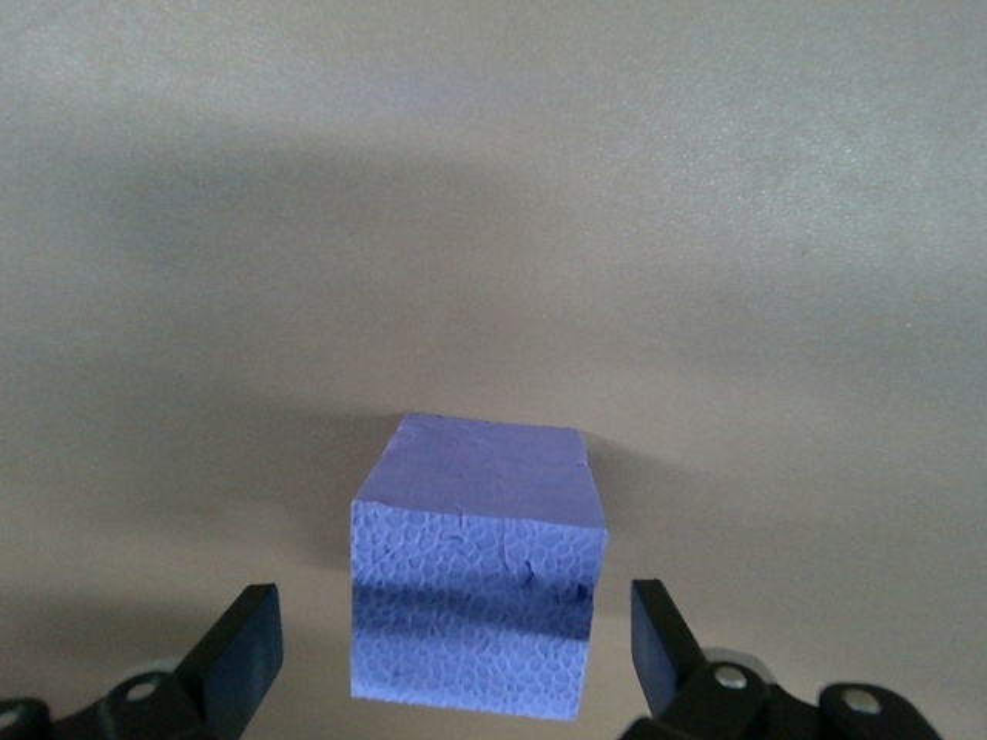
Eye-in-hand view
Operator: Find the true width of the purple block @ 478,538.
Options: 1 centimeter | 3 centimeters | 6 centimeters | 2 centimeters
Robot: 6 centimeters
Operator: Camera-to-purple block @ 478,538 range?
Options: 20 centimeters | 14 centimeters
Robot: 14 centimeters
